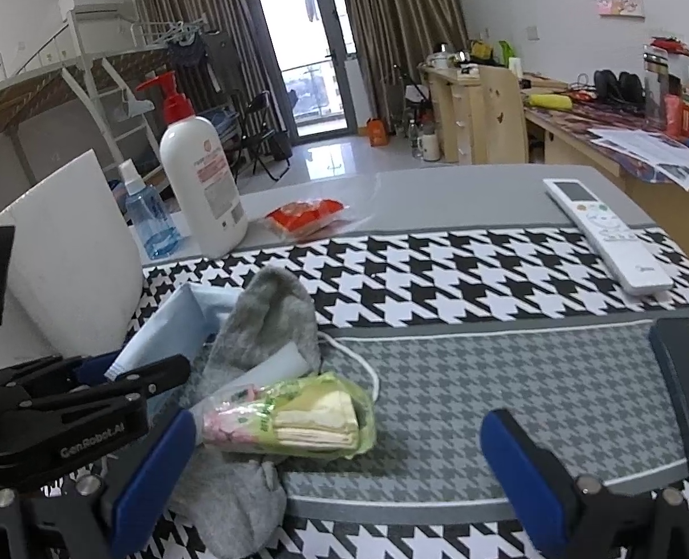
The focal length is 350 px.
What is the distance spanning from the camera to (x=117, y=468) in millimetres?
65

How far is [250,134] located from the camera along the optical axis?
3.056 m

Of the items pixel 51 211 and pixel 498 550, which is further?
pixel 51 211

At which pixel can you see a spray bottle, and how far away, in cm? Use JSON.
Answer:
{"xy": [149, 220], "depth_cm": 36.2}

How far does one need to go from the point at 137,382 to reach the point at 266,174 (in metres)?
3.140

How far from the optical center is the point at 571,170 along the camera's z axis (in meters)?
0.373

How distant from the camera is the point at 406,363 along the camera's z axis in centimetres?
19.4

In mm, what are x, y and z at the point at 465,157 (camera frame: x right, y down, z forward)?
(643, -660, 1713)

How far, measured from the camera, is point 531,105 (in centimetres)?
74.3

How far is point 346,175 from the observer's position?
2609 millimetres

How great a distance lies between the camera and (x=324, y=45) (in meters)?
3.123

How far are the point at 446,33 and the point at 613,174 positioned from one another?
327.2cm

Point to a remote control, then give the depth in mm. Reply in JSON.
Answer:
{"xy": [604, 224], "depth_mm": 235}

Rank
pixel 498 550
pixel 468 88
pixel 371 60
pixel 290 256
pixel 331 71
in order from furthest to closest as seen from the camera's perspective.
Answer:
pixel 331 71
pixel 371 60
pixel 468 88
pixel 290 256
pixel 498 550

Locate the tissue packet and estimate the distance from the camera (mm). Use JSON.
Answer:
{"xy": [302, 416], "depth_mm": 136}

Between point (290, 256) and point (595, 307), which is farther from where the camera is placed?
point (290, 256)

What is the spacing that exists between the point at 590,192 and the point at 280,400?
352 mm

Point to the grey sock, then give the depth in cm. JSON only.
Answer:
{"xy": [273, 317], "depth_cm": 20.2}

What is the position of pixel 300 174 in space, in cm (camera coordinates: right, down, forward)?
(-36.8, -89.2, 286.0)

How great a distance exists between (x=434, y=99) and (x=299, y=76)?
1732 millimetres

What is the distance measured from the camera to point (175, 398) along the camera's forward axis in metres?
0.201
